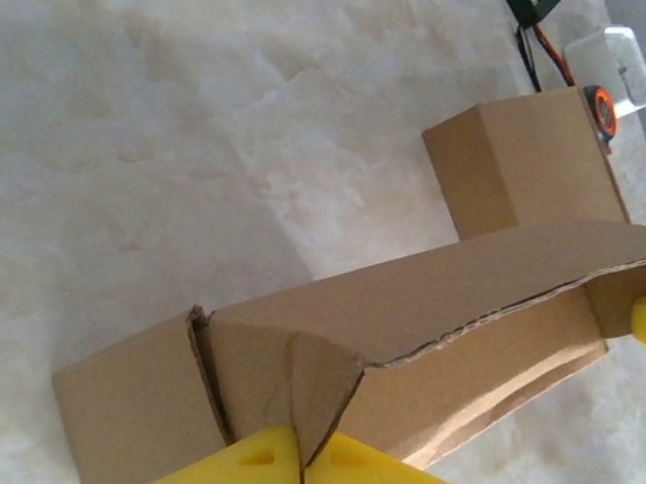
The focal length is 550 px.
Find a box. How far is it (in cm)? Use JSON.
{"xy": [404, 353], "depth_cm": 7.8}
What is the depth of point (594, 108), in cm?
48.8
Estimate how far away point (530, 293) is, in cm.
10.7
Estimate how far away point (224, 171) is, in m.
0.302
